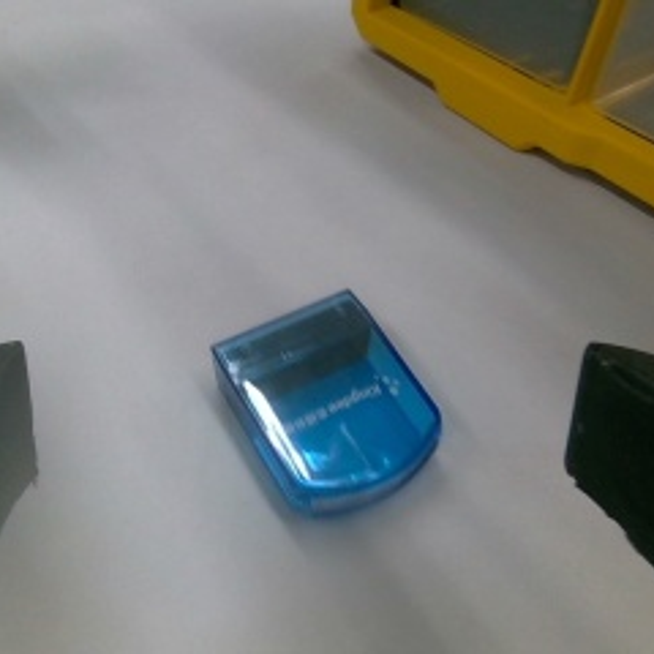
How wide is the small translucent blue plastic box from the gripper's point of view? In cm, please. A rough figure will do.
5 centimetres
